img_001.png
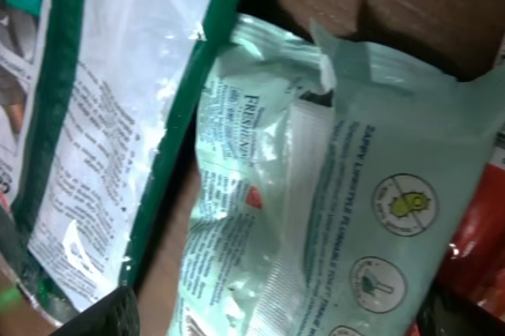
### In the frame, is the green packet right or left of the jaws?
right

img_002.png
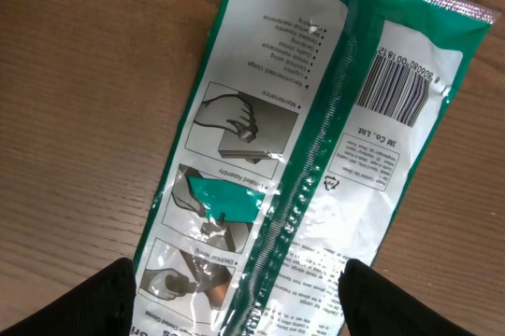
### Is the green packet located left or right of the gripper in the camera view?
right

